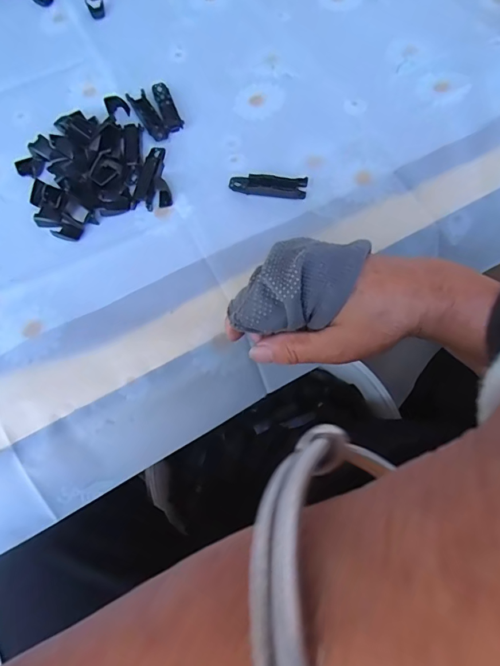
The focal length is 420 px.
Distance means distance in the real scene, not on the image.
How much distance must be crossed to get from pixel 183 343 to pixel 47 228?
157 mm

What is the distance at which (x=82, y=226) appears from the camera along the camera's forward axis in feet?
1.14

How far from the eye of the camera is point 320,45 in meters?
0.42

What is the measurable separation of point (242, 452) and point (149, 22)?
490 mm

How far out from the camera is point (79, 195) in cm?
34.6

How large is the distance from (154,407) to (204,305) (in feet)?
0.28

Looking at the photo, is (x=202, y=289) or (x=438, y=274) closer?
(x=438, y=274)

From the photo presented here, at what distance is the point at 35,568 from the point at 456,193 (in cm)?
43.1

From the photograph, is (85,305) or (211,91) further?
(211,91)

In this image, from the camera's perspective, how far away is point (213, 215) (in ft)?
1.15

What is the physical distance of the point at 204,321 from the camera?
317 millimetres

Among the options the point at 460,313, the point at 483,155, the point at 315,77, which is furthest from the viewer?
the point at 315,77

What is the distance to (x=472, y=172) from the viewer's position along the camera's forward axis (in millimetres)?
356

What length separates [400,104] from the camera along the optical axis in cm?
38.8

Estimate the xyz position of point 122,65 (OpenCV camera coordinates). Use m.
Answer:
(-0.128, -0.268, 0.422)

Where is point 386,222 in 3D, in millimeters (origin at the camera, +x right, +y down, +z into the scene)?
(110, -89, 340)

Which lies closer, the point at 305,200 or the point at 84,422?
the point at 84,422

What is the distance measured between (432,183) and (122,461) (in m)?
0.33

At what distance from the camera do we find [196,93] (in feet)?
1.34

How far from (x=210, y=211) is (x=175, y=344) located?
119 mm

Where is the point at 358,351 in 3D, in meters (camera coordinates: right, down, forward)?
(0.064, 0.011, 0.250)

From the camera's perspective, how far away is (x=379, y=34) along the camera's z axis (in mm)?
425

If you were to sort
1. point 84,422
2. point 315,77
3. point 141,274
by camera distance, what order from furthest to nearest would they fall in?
1. point 315,77
2. point 141,274
3. point 84,422
